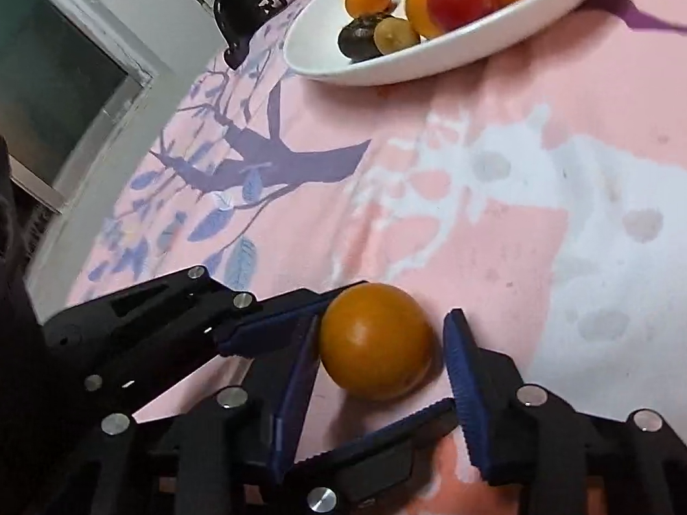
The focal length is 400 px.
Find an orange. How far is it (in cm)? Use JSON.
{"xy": [378, 339], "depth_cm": 10.7}
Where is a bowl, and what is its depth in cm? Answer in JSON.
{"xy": [515, 18], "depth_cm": 14.5}
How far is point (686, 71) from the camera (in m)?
0.120
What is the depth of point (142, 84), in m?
1.177
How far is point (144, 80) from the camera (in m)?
1.175
